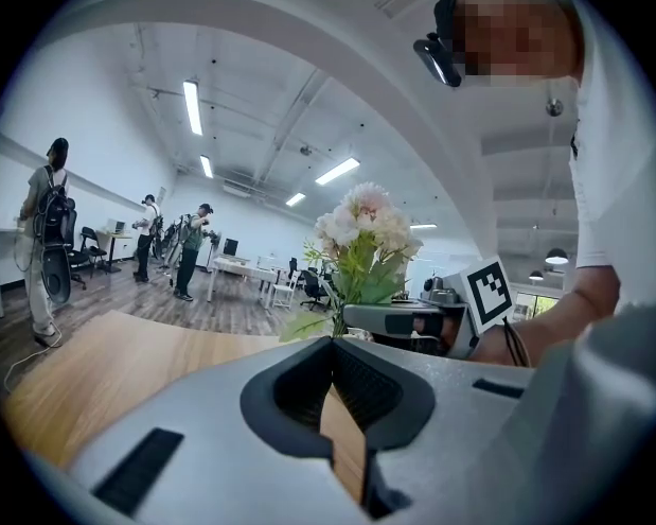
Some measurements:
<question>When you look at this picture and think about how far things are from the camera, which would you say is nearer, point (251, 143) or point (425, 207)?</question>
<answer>Point (251, 143)</answer>
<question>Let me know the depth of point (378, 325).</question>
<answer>Approximately 14cm</answer>
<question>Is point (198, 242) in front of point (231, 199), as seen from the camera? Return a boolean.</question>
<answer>True</answer>
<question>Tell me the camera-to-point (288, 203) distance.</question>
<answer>Approximately 429cm</answer>
